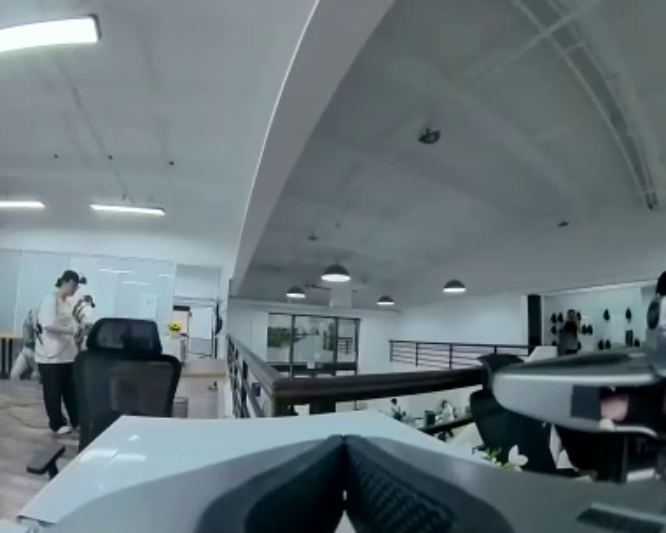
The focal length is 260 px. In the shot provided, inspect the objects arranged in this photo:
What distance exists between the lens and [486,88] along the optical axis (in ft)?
7.129

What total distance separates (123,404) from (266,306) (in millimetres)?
5589

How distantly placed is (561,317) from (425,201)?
15.169ft

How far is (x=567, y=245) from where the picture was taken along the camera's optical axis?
4.414 metres

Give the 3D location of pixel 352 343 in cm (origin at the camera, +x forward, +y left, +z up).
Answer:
(632.3, -47.8, -190.4)

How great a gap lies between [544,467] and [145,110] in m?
4.650

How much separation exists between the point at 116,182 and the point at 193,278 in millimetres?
2283

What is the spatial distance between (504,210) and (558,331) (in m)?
3.562

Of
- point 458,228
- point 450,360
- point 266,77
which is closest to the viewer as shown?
point 266,77

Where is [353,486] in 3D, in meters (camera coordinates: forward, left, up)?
(0.082, -0.008, -0.086)

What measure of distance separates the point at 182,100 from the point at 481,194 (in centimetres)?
426.2

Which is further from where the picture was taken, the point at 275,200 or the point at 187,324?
the point at 187,324

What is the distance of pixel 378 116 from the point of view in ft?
8.917

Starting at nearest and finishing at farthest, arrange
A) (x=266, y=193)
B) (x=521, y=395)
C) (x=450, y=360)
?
(x=521, y=395)
(x=266, y=193)
(x=450, y=360)

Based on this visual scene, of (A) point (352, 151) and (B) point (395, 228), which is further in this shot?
(B) point (395, 228)

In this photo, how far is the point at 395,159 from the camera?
3.358m

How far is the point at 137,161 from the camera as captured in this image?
3.543m

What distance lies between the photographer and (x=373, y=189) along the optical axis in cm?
398.6

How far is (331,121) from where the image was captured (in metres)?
2.828

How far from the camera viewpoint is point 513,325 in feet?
17.612

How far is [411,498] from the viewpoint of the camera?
55 millimetres

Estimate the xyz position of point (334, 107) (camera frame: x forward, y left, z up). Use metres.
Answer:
(2.639, -0.015, 1.689)

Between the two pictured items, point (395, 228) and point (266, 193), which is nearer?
point (266, 193)
